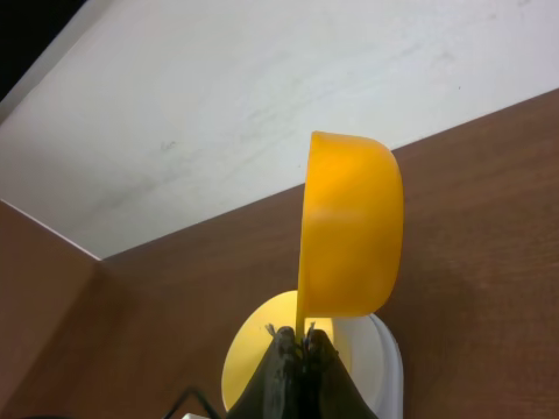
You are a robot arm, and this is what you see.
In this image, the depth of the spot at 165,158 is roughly 68.8 centimeters.
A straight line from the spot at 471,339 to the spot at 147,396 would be 43.8 centimeters long.
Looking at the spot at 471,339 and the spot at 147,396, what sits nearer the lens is the spot at 471,339.
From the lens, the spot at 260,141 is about 60.2 centimeters away.
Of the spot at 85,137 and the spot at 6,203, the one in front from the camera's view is the spot at 85,137.
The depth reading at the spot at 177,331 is 59.3 centimeters.
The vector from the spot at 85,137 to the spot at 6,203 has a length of 39.1 centimeters.
